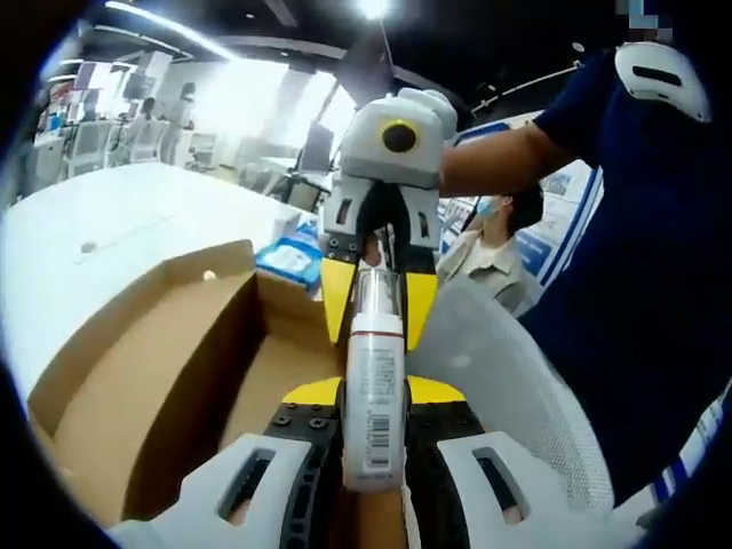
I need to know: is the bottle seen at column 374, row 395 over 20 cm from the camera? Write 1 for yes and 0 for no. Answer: 0
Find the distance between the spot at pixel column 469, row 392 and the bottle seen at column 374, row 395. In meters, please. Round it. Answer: about 0.24 m
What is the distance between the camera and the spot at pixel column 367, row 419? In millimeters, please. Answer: about 89 mm
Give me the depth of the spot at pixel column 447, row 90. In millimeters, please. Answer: about 2931 mm
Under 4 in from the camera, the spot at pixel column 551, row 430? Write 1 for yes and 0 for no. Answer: 0
